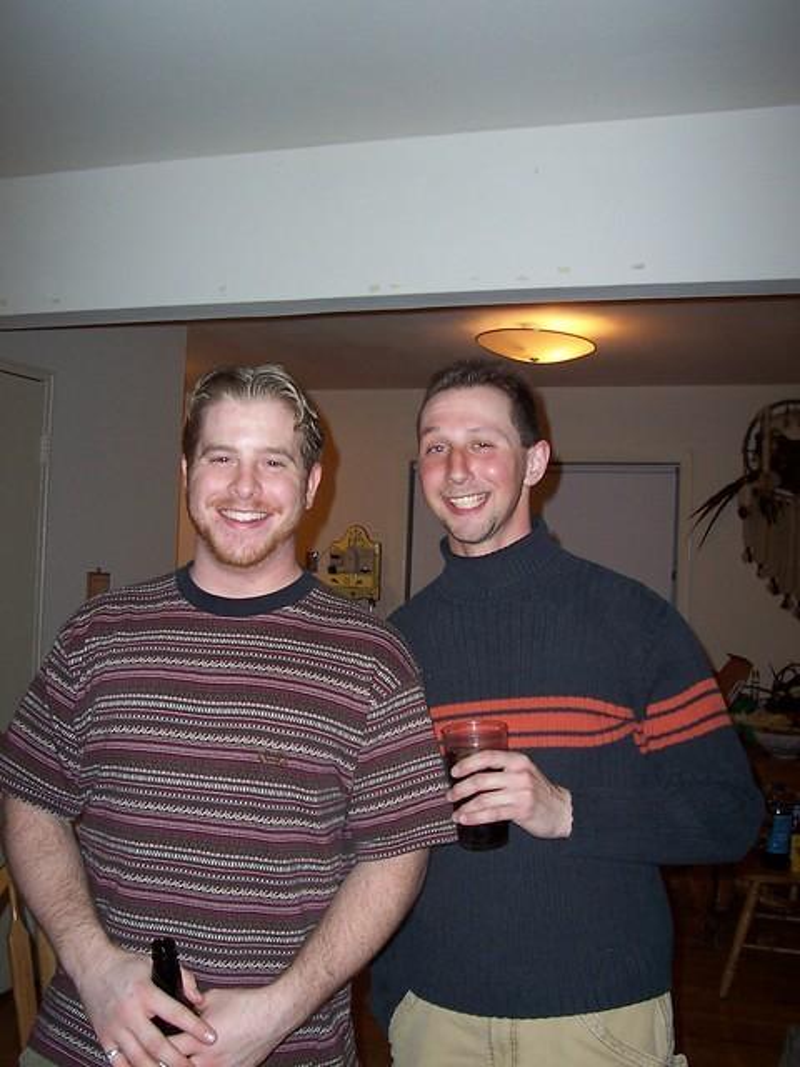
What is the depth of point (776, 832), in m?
4.000
